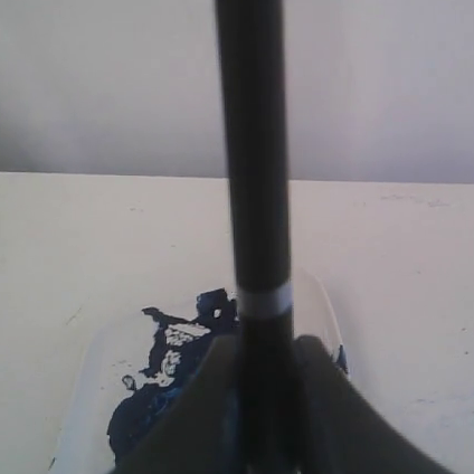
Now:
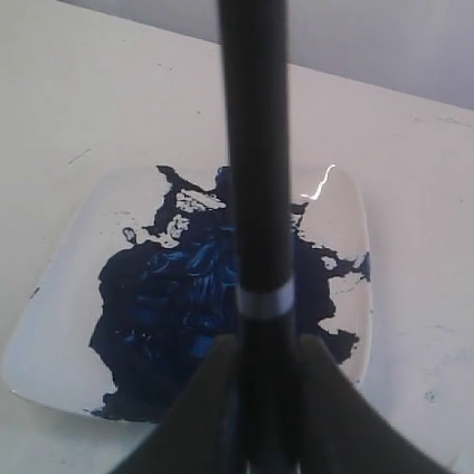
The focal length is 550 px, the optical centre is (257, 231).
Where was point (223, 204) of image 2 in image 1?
[207, 329]
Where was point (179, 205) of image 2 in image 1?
[169, 340]
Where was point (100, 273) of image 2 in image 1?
[107, 428]
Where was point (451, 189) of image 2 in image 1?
[405, 263]
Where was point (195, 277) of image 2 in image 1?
hidden
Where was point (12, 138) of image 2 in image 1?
[13, 315]
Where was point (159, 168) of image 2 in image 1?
[144, 311]
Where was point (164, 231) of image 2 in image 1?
[160, 371]
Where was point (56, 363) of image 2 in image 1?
out of view
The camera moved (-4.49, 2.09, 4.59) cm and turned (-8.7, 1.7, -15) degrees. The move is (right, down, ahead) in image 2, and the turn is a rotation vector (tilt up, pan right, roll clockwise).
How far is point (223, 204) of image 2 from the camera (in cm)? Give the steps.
Same point in image 1: (207, 329)
Lens distortion: small
Corrected for the turn = (207, 329) rotated by (8.7, -1.7, 15) degrees = (179, 227)
Shift in x = 179 - 223 = -44 px
Pixels from centre = 179 - 257 = -78 px
Depth = (focal length * move right - pixels from centre * move ahead) / shift = (550 * (-4.49) - (-78) * 4.59) / (-44) = (-2469.5 - (-358.02)) / (-44) = -2111.48 / (-44) = 48.0 cm
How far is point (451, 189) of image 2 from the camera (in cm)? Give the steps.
Same point in image 1: (405, 263)
Lens distortion: small
Corrected for the turn = (405, 263) rotated by (8.7, -1.7, 15) degrees = (385, 215)
Shift in x = 385 - 451 = -66 px
Pixels from centre = 385 - 257 = 128 px
Depth = (focal length * move right - pixels from centre * move ahead) / shift = (550 * (-4.49) - 128 * 4.59) / (-66) = (-2469.5 - 587.52) / (-66) = -3057.02 / (-66) = 46.3 cm
